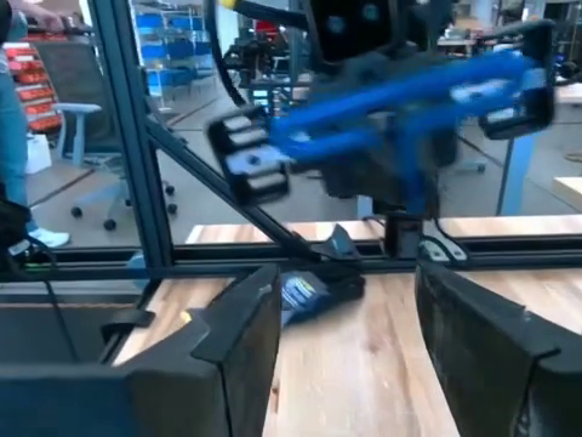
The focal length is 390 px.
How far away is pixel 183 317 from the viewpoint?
19.20 inches

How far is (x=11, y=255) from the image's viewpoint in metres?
0.603

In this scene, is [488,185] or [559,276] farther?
[488,185]

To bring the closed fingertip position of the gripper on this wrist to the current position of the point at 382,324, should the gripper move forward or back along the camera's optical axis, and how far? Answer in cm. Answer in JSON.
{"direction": "forward", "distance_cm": 36.3}

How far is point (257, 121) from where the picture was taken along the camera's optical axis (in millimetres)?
218

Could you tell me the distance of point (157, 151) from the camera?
0.526m

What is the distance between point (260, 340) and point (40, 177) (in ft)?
13.128

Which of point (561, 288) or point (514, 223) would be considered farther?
point (514, 223)

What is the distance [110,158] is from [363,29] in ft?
8.420

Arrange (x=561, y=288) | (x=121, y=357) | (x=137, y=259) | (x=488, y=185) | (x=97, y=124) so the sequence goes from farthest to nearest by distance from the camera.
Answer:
1. (x=488, y=185)
2. (x=97, y=124)
3. (x=137, y=259)
4. (x=561, y=288)
5. (x=121, y=357)

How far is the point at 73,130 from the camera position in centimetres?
240.0

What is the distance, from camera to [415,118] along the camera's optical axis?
12.8 cm

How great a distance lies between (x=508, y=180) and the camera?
6.755 ft

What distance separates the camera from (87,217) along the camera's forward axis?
2632mm

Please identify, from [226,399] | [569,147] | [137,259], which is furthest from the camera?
[569,147]

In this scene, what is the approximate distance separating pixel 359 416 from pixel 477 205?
244.6cm

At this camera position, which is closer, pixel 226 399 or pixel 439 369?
pixel 226 399

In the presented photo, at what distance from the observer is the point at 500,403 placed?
0.221 ft

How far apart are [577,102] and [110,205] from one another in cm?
279.2

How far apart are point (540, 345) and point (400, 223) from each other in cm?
51.2

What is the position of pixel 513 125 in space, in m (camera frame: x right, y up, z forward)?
(0.123, 0.051, 0.211)

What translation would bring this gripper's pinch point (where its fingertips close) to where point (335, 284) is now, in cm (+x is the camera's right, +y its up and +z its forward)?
(4.4, -6.9, 40.8)

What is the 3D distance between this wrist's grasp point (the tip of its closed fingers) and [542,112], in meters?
0.169

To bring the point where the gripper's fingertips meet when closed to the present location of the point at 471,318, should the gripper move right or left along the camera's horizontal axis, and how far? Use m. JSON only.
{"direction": "right", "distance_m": 0.020}

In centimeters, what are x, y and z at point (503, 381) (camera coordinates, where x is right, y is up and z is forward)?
(3.7, -2.8, 6.6)

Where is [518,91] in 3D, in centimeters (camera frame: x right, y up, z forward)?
(7.0, 3.9, 11.7)

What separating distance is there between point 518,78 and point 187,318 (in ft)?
1.441
